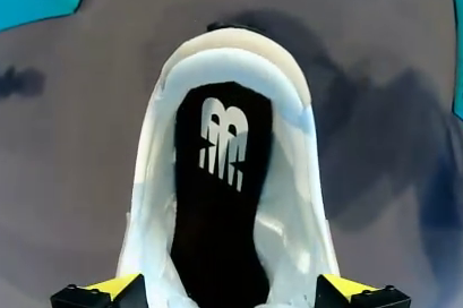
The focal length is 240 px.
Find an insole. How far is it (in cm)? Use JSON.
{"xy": [222, 118], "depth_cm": 13.7}
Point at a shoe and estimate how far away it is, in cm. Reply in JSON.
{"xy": [245, 129], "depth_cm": 13.9}
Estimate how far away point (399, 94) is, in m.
0.173
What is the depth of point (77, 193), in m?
0.196
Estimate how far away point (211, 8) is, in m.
0.148
